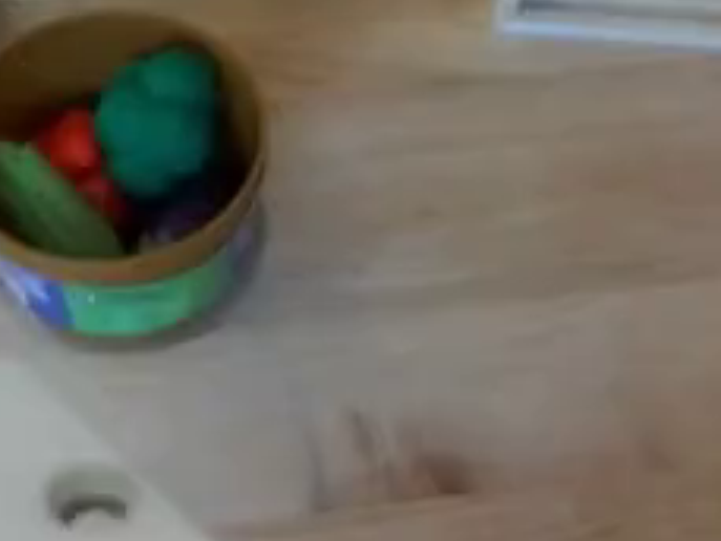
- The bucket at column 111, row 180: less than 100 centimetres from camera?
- Yes.
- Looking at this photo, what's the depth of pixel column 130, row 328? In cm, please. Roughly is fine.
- 51 centimetres.
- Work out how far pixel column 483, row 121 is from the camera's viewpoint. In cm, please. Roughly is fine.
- 63 centimetres.
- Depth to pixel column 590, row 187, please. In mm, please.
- 608 millimetres.
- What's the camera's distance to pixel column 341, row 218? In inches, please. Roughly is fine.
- 23 inches.
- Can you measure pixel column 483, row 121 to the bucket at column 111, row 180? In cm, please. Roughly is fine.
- 21 centimetres.
